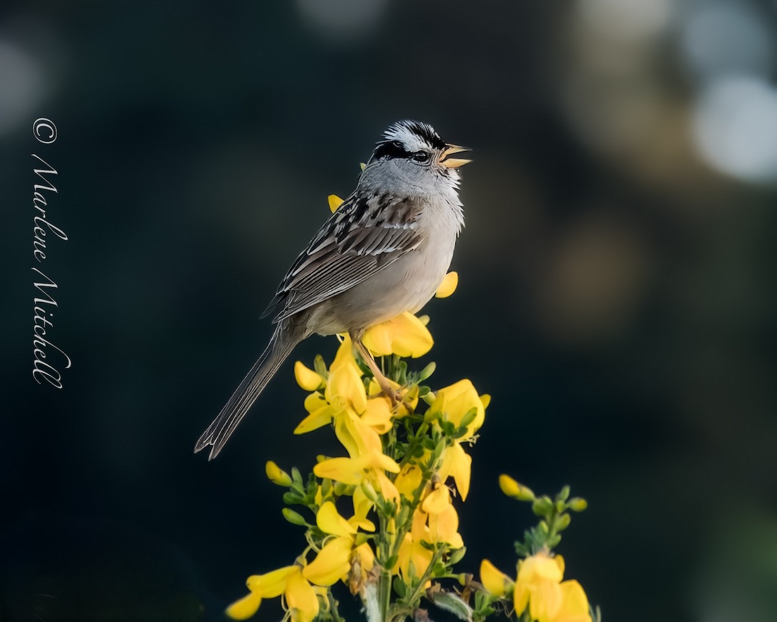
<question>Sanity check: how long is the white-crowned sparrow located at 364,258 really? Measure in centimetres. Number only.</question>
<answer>17.8</answer>
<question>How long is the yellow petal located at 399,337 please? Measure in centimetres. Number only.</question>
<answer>2.3</answer>
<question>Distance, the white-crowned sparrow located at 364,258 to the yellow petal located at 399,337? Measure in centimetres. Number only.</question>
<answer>14.9</answer>
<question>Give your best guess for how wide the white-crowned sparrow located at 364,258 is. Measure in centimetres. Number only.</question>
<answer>5.7</answer>
